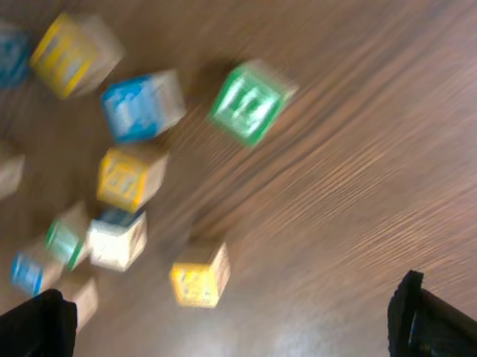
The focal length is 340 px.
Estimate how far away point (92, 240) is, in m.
0.25
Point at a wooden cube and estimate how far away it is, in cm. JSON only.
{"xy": [201, 269], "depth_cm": 22.9}
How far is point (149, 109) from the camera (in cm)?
19.2
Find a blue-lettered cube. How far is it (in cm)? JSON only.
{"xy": [141, 100], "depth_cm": 19.1}
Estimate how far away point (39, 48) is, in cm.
20.0
